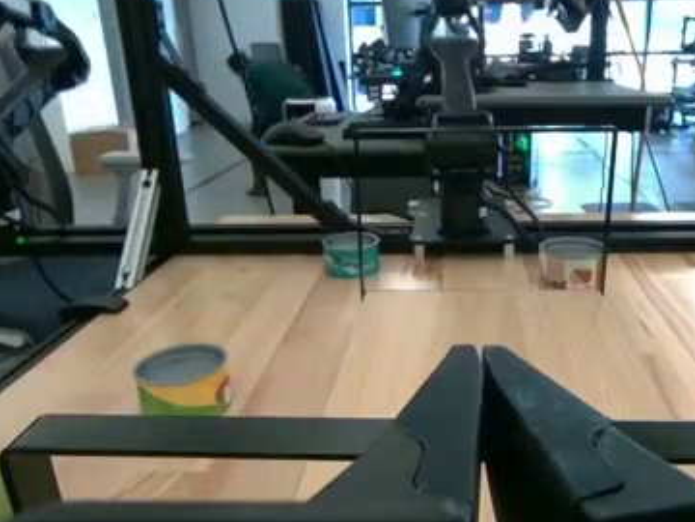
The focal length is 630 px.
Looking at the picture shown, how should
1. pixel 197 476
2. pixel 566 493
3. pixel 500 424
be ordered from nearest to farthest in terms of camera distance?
pixel 566 493, pixel 500 424, pixel 197 476

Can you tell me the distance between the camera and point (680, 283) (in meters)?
0.615

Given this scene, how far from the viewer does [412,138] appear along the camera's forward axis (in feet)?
3.618

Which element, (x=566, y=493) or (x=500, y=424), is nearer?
(x=566, y=493)

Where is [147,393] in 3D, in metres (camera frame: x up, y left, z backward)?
(-0.088, 0.132, -0.437)

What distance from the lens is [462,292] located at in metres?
0.632

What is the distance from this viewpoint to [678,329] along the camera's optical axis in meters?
0.521

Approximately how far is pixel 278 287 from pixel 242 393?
218mm

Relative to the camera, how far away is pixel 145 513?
3.6 centimetres

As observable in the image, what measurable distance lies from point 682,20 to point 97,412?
15.544 ft

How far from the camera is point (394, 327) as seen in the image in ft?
1.864

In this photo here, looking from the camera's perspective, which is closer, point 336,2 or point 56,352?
point 56,352

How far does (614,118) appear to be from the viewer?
108.1 centimetres

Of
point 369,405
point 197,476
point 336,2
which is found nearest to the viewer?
point 197,476

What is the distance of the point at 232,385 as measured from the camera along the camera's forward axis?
489mm

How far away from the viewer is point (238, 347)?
0.552 meters

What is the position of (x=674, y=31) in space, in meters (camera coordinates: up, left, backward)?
(1.620, -2.309, -4.135)

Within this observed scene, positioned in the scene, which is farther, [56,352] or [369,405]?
[56,352]

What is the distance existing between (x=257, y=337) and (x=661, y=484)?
1.712ft

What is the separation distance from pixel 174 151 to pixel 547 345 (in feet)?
1.605

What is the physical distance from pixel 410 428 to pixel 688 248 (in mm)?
761

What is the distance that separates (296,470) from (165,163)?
48.6cm

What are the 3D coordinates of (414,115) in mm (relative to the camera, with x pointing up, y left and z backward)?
(280, -131, -1195)
